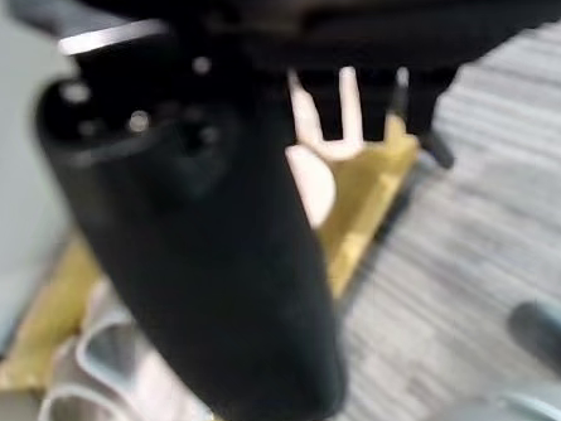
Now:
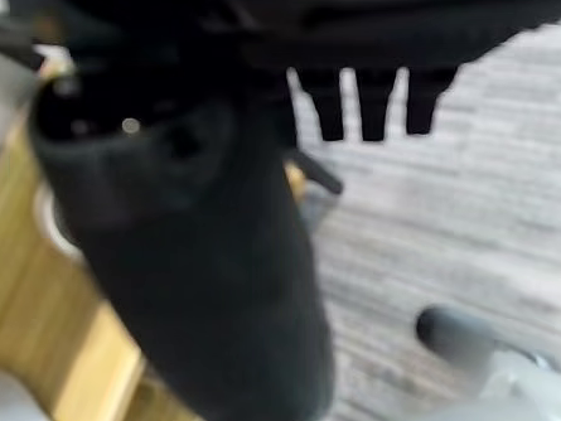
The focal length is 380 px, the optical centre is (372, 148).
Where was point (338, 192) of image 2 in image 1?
[447, 166]
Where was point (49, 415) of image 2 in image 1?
hidden
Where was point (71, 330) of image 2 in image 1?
hidden
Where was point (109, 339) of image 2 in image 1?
hidden
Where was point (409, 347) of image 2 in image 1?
[497, 336]
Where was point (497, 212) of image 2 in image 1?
out of view
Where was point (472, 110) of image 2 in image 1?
out of view
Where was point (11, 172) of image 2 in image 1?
hidden
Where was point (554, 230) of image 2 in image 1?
out of view
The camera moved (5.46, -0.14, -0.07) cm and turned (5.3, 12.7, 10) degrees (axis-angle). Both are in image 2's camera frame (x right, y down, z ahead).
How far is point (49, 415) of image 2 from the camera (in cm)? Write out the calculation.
Same point in image 1: hidden, so can't triangulate
Depth by eye ≈ 37.7 cm
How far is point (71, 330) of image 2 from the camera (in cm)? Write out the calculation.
Same point in image 1: hidden, so can't triangulate
Depth by eye ≈ 40.4 cm
